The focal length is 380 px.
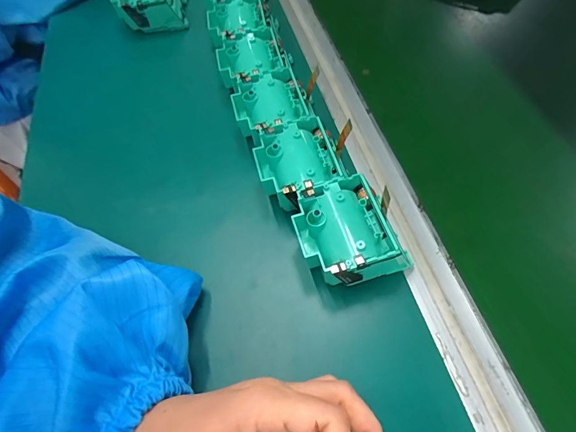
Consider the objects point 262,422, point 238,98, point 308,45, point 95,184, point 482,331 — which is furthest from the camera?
point 95,184

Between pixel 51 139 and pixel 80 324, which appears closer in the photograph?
pixel 80 324

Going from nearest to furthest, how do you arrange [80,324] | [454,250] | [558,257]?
[80,324], [558,257], [454,250]

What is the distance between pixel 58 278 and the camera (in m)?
0.244

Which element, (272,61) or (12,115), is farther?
(12,115)

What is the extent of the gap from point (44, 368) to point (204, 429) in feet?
0.294

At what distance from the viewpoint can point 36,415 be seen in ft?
0.651

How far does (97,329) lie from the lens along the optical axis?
8.10 inches

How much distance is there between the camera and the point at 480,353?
251mm

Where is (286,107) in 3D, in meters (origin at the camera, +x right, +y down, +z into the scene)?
(0.000, -0.099, 0.347)

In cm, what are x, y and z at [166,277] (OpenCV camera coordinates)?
(-7.9, 4.0, 25.9)

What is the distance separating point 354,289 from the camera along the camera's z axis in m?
0.289

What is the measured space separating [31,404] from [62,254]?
0.087m

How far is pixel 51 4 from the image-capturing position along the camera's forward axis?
2.034 feet

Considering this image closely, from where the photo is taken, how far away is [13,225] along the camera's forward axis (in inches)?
10.76

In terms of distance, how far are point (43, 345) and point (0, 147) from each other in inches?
30.48

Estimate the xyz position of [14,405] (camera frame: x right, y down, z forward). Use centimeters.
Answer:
(-13.1, 9.1, 19.5)

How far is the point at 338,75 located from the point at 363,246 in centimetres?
24.9

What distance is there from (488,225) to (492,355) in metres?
0.659

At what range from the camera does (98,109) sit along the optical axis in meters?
0.918

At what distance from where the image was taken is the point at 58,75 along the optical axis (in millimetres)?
868

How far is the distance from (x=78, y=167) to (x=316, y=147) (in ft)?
3.334

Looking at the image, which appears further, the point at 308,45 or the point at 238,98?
the point at 308,45
